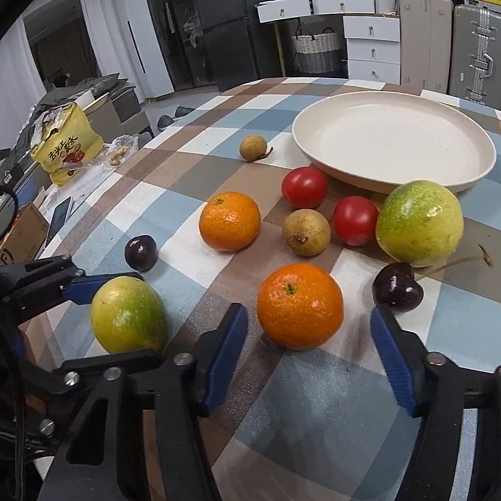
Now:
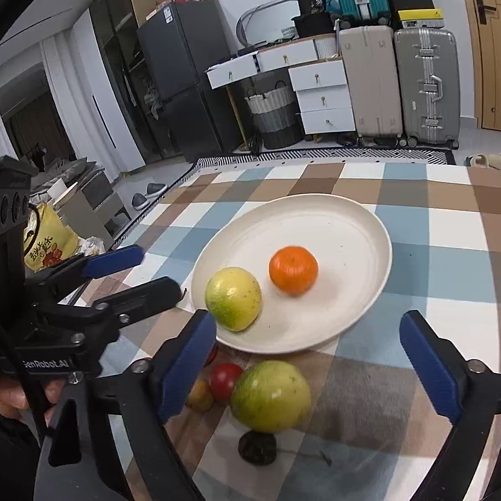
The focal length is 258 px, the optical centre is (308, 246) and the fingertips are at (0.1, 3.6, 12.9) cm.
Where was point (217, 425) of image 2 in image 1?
[331, 270]
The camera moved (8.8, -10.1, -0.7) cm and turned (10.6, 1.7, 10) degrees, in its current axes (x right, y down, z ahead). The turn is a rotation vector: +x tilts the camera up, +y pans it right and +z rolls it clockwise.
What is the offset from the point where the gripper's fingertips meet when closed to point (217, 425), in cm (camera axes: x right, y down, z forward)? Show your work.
Same point in image 1: (331, 270)
Lens distortion: too large to triangulate
Depth by eye ≈ 16.5 cm
Right of the camera ≈ -7.6 cm
Down from the camera ≈ 14.9 cm
Offset = (right, down, depth) − fingertips = (-7.6, 14.9, 16.5) − (0.1, 3.6, 12.9) = (-7.7, 11.3, 3.6) cm
Between the fingers? no
